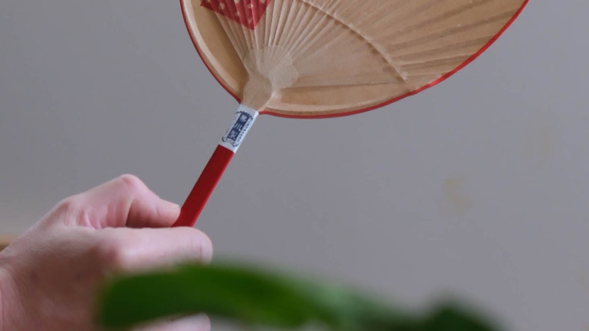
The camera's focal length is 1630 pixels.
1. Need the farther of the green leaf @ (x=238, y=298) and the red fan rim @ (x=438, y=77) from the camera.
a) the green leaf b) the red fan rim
b) the red fan rim
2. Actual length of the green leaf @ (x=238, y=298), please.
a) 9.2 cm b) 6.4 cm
a) 9.2 cm
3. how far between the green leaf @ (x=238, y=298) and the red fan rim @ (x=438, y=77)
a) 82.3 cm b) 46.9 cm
b) 46.9 cm
